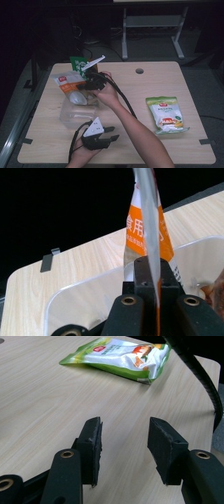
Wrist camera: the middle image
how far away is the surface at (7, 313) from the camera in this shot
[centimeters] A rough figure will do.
35 cm.
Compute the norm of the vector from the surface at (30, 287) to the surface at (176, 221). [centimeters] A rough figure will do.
~32 cm
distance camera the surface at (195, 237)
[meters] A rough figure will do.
That's 0.34 m.
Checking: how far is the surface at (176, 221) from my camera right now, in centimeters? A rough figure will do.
Approximately 38 cm.
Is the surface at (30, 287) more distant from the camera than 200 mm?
yes
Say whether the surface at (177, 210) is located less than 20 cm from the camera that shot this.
no
